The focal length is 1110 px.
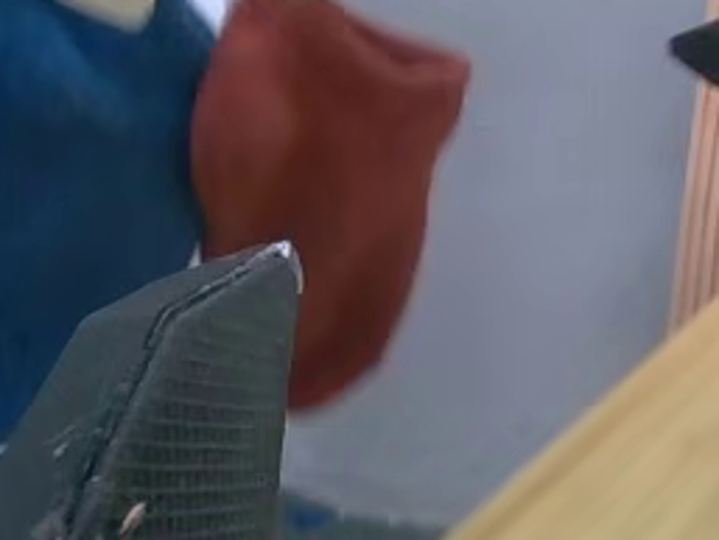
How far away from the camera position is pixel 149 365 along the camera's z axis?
7.9cm

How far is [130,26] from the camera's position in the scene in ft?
0.952

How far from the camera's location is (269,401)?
3.93 inches

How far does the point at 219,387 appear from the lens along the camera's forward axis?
3.44 inches

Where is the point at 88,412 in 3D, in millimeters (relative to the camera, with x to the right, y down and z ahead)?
(-17, 9, 76)

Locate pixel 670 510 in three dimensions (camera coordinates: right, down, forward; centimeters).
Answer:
(11.7, 9.1, 41.2)

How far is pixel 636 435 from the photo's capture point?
1.475 feet

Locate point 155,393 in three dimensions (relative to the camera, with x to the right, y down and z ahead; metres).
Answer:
(-0.013, 0.008, 0.077)

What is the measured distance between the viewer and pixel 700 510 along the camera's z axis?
0.411m

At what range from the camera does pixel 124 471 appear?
0.235ft

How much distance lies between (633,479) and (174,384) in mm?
374

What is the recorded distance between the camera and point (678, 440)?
44.6 cm

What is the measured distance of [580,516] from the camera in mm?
412
